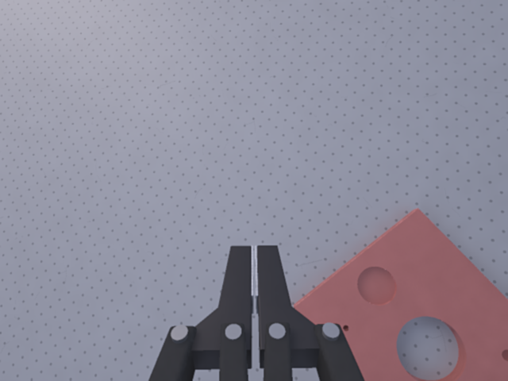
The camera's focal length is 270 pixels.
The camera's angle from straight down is 15°.
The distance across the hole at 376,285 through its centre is 3 cm.
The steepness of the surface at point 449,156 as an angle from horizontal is 0°.
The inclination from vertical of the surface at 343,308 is 90°.
